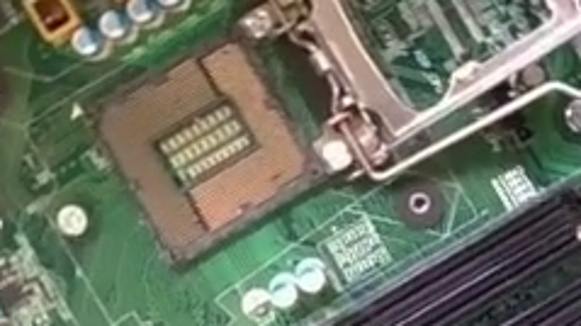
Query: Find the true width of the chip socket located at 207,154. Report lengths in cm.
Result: 3.9 cm
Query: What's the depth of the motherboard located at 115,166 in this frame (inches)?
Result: 8.8 in
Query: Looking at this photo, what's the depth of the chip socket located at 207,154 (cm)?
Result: 22.6 cm
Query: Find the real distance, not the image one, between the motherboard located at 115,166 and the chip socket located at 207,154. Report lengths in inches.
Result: 0.9 in
